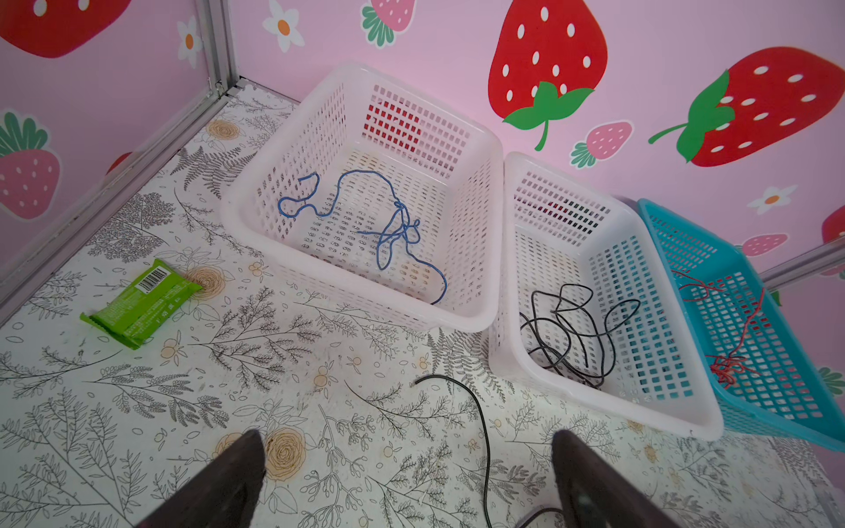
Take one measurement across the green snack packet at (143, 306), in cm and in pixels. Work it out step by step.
Actual span ≈ 4.4 cm
Opposite edges: (126, 288), (161, 324)
Span in pixels = √((161 − 126)² + (324 − 288)²) = 50 px
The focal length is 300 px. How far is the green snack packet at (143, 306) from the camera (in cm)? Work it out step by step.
Depth = focal length × actual span ÷ span in pixels = 300 × 4.4 ÷ 50 = 26.4 cm
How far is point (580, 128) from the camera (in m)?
0.51
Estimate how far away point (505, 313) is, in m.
0.30
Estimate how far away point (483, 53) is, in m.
0.45
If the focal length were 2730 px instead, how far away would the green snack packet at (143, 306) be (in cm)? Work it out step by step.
Depth = focal length × actual span ÷ span in pixels = 2730 × 4.4 ÷ 50 = 240.2 cm
